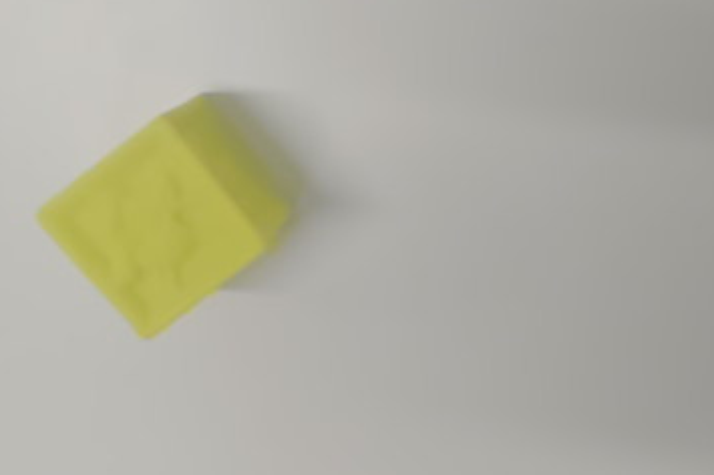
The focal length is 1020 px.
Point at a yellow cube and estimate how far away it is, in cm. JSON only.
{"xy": [180, 206], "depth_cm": 32.6}
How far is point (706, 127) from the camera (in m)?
0.364
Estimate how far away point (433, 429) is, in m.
0.402
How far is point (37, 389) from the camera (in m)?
0.402
